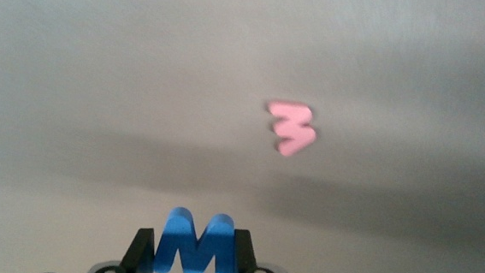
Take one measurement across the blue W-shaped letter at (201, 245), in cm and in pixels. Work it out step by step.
Physical size: about 3.3 cm
Opposite edges: (161, 239), (234, 250)
Size in the image = sqrt((234 - 161)^2 + (250 - 239)^2) = 74 px
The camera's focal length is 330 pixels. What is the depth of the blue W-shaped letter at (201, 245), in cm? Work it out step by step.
Depth = focal length * physical size / size in the image = 330 * 3.3 / 74 = 14.7 cm
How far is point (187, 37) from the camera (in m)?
0.205
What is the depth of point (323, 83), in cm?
20.6
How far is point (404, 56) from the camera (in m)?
0.196
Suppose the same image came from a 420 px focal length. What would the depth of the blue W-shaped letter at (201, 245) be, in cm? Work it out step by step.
Depth = focal length * physical size / size in the image = 420 * 3.3 / 74 = 18.7 cm
